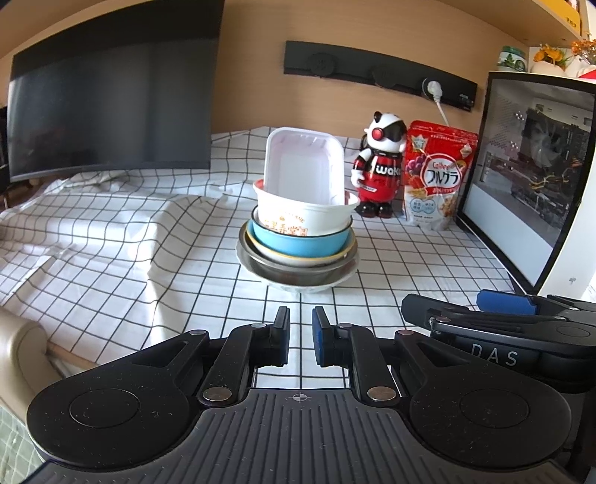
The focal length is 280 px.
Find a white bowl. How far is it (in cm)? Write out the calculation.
Position in the image: (313, 219)
Edges: (258, 204), (350, 216)
Size in pixels = sqrt((350 - 258)^2 + (216 - 204)^2) = 93 px
Real size: about 11.6 cm
Depth = focal length * real size / size in pixels = 280 * 11.6 / 93 = 34.9 cm
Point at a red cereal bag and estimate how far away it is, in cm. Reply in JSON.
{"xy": [439, 153], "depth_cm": 54.6}
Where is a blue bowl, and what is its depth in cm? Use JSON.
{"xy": [321, 246], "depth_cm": 33.8}
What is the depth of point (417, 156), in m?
0.533
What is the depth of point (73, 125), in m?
0.477
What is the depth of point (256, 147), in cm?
63.5
